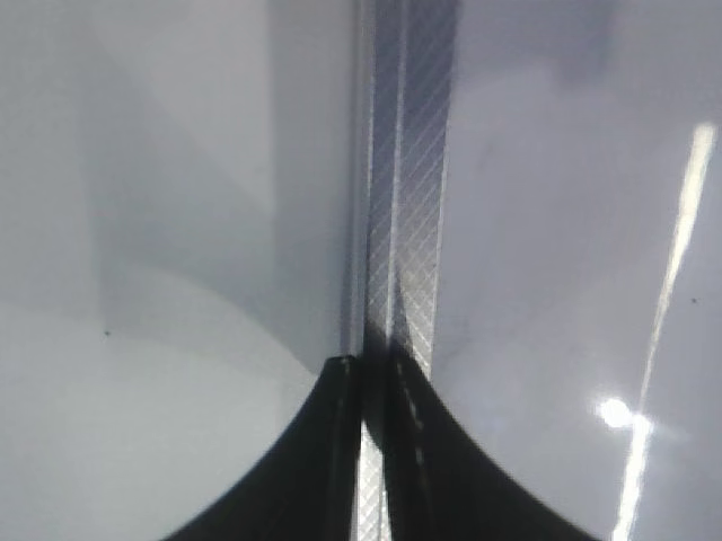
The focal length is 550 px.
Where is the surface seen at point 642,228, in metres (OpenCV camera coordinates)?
(0.066, -0.005, 0.130)

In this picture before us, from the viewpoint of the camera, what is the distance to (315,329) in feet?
0.421

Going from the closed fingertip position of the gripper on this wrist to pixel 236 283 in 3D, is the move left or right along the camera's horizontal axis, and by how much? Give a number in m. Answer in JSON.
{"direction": "left", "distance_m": 0.030}

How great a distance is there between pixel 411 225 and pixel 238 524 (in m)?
0.071

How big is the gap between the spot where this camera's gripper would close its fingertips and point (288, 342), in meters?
0.026

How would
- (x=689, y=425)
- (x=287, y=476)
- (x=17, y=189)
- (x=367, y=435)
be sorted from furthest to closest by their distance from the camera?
(x=689, y=425)
(x=367, y=435)
(x=17, y=189)
(x=287, y=476)

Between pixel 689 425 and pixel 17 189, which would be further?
pixel 689 425

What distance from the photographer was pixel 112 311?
117 mm

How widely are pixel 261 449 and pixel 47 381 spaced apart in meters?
0.050

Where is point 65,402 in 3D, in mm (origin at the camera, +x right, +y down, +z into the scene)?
(-64, 33, 122)

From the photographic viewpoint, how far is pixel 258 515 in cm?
6.5

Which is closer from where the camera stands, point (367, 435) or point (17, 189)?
point (17, 189)

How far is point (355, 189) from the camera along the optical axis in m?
0.116

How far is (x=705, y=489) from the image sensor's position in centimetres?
16.6

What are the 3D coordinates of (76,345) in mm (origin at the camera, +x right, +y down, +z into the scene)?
(-60, 20, 118)

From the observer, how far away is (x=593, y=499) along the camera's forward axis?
156mm

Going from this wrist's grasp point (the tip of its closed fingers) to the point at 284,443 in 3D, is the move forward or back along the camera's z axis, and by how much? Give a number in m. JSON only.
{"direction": "back", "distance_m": 0.037}

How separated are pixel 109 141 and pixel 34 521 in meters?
0.091

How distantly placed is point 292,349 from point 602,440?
0.287ft

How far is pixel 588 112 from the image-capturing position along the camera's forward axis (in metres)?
0.119

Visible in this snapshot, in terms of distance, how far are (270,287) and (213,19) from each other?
5.5cm

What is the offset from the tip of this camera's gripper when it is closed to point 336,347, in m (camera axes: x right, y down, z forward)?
(-0.009, -0.013, 0.011)

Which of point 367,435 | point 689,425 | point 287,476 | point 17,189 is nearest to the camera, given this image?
point 287,476

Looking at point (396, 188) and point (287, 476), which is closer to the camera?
point (287, 476)

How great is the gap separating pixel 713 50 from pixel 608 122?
2.8 centimetres

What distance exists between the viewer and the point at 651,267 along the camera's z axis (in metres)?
0.134

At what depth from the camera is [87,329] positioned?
0.117 m
